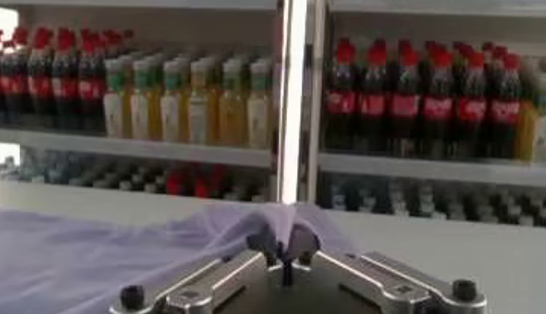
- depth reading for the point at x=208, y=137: 1.211 meters
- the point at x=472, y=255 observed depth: 0.554 meters
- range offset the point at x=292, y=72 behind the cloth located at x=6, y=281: 0.543 meters
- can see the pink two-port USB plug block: False
